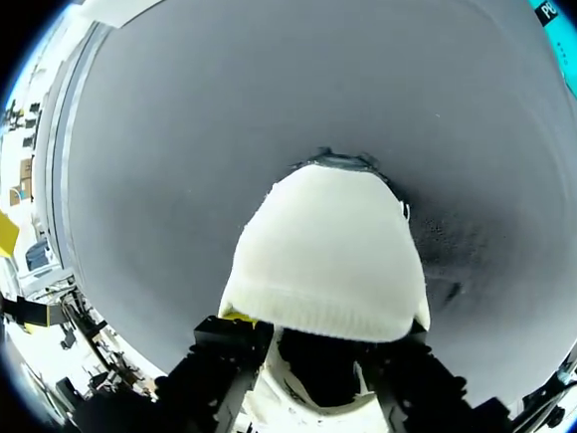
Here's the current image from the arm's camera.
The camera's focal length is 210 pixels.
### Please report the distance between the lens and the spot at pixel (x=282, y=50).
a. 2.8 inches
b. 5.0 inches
b

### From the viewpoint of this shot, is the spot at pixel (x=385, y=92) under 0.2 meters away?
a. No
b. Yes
b

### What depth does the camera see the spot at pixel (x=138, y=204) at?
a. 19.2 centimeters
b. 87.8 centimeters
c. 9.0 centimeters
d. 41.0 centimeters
a

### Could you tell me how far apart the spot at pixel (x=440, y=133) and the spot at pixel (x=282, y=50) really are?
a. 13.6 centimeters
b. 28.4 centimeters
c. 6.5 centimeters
a

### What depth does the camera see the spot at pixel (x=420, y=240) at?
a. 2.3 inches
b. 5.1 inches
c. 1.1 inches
b

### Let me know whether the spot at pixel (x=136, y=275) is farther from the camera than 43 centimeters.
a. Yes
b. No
b

